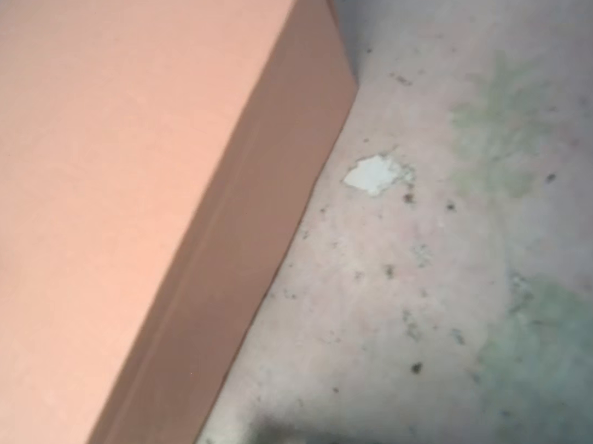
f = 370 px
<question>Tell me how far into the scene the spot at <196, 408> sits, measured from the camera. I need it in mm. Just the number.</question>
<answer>96</answer>
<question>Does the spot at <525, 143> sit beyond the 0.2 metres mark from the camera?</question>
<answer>No</answer>
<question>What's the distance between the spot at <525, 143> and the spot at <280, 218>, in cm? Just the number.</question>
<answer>6</answer>
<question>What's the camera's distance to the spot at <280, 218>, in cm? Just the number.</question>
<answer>10</answer>
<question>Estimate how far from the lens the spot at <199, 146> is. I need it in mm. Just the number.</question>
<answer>78</answer>
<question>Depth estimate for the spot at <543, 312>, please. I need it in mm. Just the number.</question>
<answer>89</answer>
